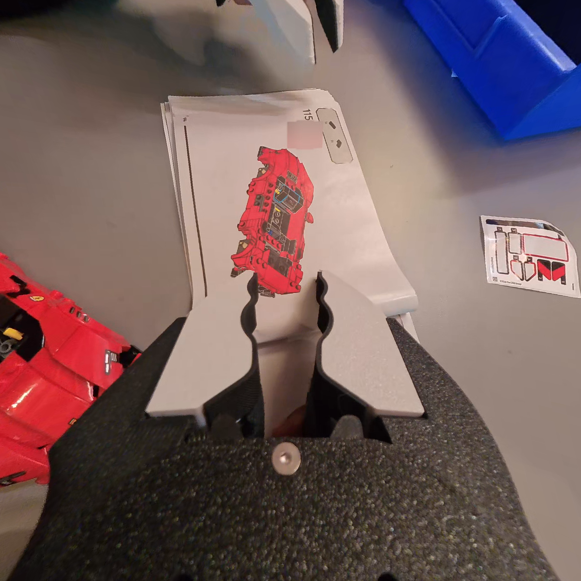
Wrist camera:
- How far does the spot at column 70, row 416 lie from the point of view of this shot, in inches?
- Its depth is about 4.0 in.
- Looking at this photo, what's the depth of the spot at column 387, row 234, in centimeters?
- That's 16.9 cm.
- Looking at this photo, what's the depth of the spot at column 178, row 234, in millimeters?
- The camera is 156 mm from the spot at column 178, row 234.
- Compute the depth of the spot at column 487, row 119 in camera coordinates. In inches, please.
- 8.4 in from the camera.
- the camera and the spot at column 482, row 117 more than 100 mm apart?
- Yes
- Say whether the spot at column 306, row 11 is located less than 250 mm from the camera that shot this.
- Yes
